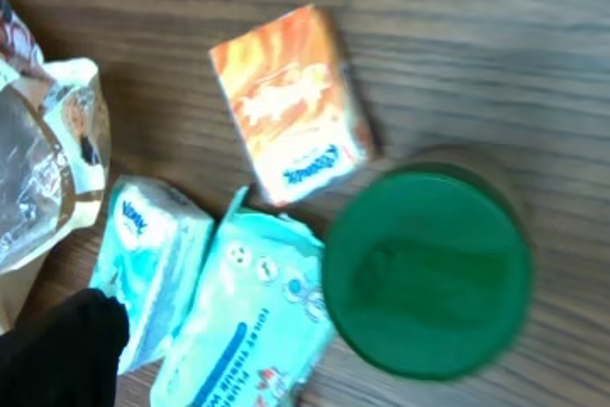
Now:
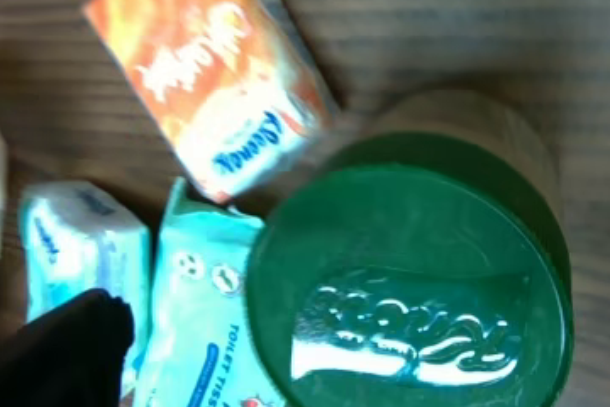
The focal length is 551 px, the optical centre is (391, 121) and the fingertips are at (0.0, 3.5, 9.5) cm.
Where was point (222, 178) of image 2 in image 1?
[285, 188]
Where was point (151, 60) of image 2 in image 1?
[253, 94]
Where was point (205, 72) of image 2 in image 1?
[292, 109]
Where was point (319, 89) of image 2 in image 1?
[369, 135]
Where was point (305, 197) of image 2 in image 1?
[364, 196]
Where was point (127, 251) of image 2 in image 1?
[196, 236]
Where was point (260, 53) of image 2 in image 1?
[335, 101]
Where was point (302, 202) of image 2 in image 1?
[361, 199]
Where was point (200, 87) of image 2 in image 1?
[285, 119]
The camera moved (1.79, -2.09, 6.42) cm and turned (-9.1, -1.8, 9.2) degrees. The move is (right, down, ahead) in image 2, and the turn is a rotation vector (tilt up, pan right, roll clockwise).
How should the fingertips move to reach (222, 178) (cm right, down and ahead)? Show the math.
In image 1: (285, 188)
Lens distortion: small
With the camera's turn undone = (285, 188) rotated by (9.1, 1.8, -9.2) degrees = (309, 115)
Shift in x = 309 - 222 = 87 px
Pixels from centre = 309 - 391 = -82 px
Depth = (focal length * move right - pixels from centre * move ahead) / shift = (551 * 1.79 - (-82) * 6.42) / 87 = (986.29 - (-526.44)) / 87 = 1512.73 / 87 = 17.4 cm
Right of the camera = (x - centre x) * depth / focal length = (222 - 391) * 17.4 / 551 = -5.3 cm
Down from the camera = (y - centre y) * depth / focal length = (178 - 121) * 17.4 / 551 = 1.8 cm
From the fingertips = (right, down, depth) - fingertips = (-5.3, 1.8, 17.4) - (0.0, 3.5, 9.5) = (-5.3, -1.7, 7.9) cm
Would the fingertips close on that exact spot? no
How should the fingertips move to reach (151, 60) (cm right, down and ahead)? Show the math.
In image 1: (253, 94)
Lens distortion: small
With the camera's turn undone = (253, 94) rotated by (9.1, 1.8, -9.2) degrees = (259, 27)
Shift in x = 259 - 151 = 108 px
Pixels from centre = 259 - 391 = -132 px
Depth = (focal length * move right - pixels from centre * move ahead) / shift = (551 * 1.79 - (-132) * 6.42) / 108 = (986.29 - (-847.44)) / 108 = 1833.73 / 108 = 17.0 cm
Right of the camera = (x - centre x) * depth / focal length = (151 - 391) * 17.0 / 551 = -7.4 cm
Down from the camera = (y - centre y) * depth / focal length = (60 - 121) * 17.0 / 551 = -1.9 cm
From the fingertips = (right, down, depth) - fingertips = (-7.4, -1.9, 17.0) - (0.0, 3.5, 9.5) = (-7.4, -5.4, 7.5) cm
Would the fingertips close on that exact spot? no
